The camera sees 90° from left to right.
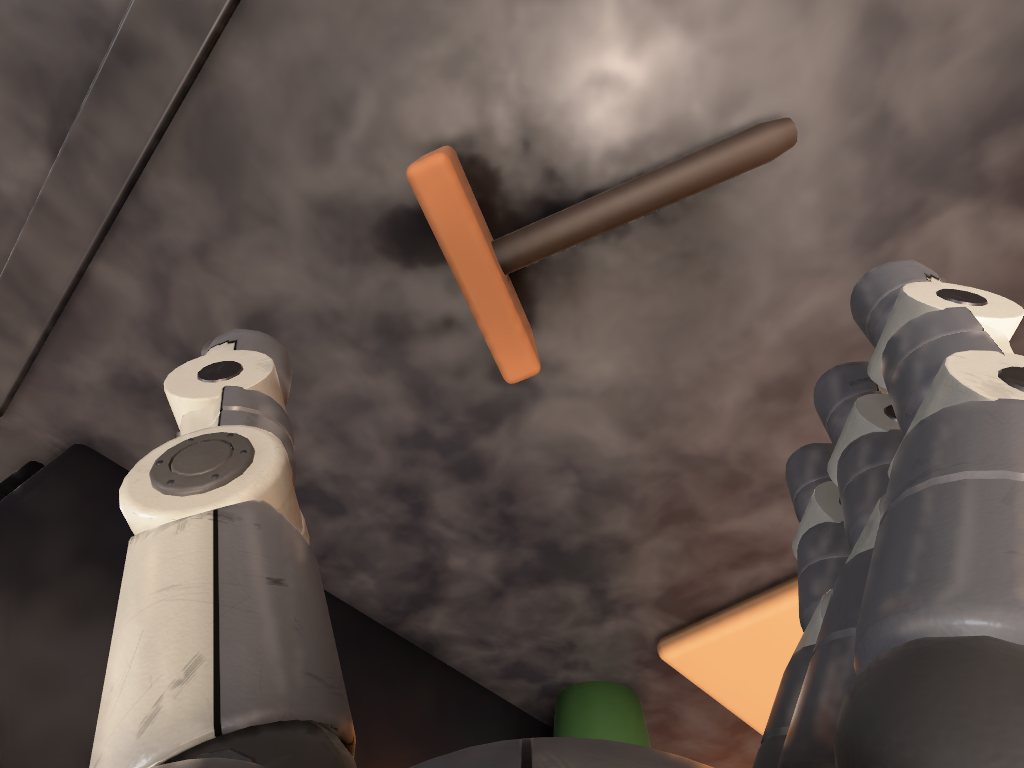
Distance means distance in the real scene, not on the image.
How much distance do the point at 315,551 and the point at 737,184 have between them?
1.157 ft

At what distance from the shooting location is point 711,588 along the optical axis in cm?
36.8

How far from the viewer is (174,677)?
6.4 cm

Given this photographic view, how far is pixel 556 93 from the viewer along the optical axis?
8.46 inches

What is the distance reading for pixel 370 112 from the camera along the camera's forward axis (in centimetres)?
22.3

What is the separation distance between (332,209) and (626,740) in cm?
42.9

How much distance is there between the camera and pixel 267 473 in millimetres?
98

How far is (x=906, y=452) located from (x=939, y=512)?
0.021m

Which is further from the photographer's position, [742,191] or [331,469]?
[331,469]

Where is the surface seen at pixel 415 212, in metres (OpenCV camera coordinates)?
(-0.046, -0.081, 0.244)

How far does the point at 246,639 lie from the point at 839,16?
0.269 m

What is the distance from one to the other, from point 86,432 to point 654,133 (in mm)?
376

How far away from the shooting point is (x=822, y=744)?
2.57 inches

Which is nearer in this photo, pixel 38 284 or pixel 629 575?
pixel 38 284

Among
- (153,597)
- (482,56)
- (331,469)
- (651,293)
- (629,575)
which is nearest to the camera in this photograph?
(153,597)

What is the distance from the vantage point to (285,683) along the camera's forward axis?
0.066 metres

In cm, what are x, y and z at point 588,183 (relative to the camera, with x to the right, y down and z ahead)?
(3.5, -9.1, 23.2)

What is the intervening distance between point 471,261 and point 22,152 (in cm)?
22.4

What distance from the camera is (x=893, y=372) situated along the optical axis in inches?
4.08

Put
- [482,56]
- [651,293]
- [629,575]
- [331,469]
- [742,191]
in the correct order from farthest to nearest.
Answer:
[629,575], [331,469], [651,293], [742,191], [482,56]

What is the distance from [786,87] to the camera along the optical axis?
0.686 feet

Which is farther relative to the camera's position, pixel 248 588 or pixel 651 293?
pixel 651 293

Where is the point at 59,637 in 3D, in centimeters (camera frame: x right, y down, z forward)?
(-23.7, 13.3, 26.8)
